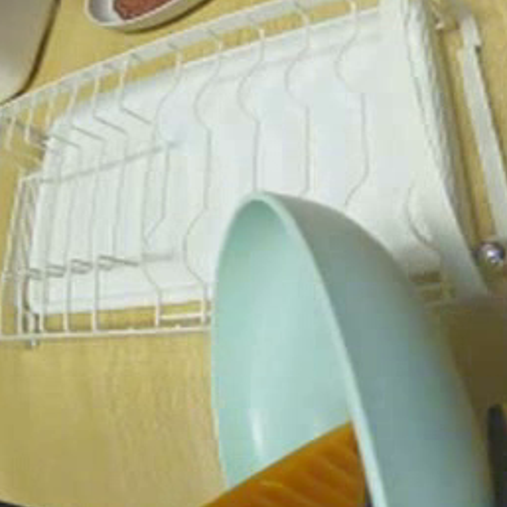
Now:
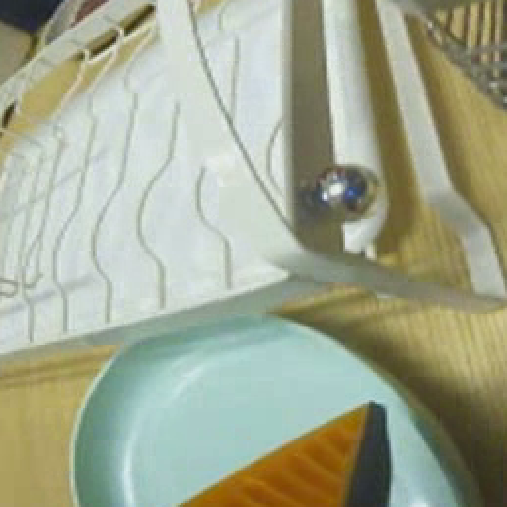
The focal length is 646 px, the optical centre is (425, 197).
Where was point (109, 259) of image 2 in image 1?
[188, 243]
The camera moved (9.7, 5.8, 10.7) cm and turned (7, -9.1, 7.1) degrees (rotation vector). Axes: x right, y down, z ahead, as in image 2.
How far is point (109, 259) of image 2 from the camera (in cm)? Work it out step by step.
Same point in image 1: (188, 243)
Lens distortion: too large to triangulate
Depth ≈ 32.0 cm
